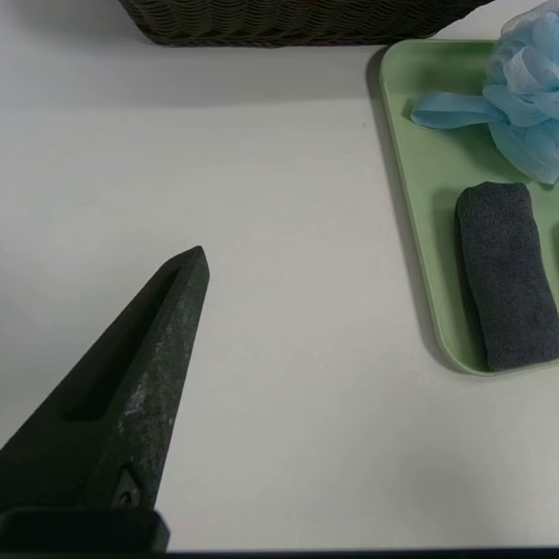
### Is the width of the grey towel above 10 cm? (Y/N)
N

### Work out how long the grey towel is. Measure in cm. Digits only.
12.6

